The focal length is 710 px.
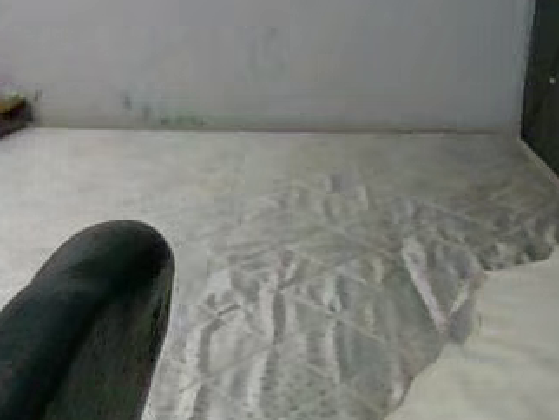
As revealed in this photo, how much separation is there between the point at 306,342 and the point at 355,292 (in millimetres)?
126

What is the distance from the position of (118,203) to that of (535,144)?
78.5cm

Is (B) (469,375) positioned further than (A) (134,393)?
Yes

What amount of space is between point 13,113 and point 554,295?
1.221 metres

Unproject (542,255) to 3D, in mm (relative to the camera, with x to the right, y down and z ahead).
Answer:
(373, 65, 968)

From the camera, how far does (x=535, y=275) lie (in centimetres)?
64.5

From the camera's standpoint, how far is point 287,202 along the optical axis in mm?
1157

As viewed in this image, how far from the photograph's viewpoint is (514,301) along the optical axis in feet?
1.964

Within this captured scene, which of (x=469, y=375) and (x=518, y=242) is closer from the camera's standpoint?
(x=469, y=375)

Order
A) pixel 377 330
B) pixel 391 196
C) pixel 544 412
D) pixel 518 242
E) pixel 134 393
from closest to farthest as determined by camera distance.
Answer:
pixel 134 393
pixel 544 412
pixel 377 330
pixel 518 242
pixel 391 196

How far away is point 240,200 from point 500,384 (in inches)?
29.04

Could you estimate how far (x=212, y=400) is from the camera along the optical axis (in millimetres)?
710

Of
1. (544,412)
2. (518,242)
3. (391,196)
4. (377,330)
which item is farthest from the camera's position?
(391,196)

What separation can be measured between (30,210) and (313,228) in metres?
0.442

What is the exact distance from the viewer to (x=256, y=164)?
1318mm

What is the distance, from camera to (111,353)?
0.082 metres

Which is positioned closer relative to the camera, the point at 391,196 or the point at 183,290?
the point at 183,290

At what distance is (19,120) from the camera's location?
1.508 m

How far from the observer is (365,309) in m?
0.859

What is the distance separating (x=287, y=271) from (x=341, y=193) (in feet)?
0.931

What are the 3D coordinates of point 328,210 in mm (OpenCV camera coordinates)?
(80, 1, 1125)

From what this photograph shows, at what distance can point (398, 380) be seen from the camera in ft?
2.396

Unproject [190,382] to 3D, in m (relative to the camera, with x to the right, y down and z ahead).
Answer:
(-0.090, 0.177, 0.734)
